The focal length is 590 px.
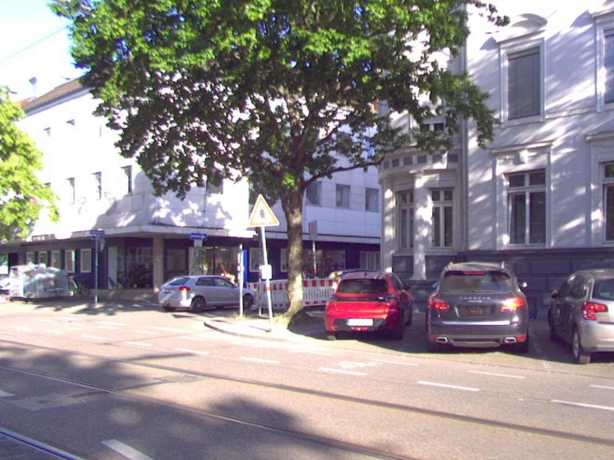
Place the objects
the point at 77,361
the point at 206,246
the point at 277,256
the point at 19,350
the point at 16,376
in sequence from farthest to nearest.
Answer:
the point at 277,256, the point at 206,246, the point at 19,350, the point at 77,361, the point at 16,376

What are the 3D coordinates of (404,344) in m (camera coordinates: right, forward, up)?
(2.20, 13.03, -2.49)

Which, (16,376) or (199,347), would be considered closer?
(16,376)

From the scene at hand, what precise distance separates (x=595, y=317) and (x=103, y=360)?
9.02 meters

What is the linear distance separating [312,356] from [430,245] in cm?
842

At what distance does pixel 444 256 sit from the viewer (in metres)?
19.2

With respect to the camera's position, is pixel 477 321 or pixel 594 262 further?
pixel 594 262

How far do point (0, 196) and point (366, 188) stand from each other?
65.3ft

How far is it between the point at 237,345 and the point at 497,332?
6.82 metres

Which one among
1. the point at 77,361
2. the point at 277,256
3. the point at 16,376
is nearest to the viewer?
the point at 16,376

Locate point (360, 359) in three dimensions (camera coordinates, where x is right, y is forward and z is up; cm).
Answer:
(108, 1174, -251)

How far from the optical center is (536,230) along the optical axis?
60.2 feet

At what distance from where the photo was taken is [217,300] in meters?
24.1

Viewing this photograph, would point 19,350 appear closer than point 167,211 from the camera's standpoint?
Yes

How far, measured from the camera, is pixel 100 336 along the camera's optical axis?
16.8m

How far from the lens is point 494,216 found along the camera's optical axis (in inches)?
673

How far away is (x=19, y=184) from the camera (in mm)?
30175

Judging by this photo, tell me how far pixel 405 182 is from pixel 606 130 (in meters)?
6.85

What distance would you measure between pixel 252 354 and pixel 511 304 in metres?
5.54

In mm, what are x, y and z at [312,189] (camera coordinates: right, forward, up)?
(208, 16486, 1069)

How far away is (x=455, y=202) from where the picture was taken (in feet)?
62.5

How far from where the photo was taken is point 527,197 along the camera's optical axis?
16.5 m

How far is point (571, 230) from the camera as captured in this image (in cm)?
1538
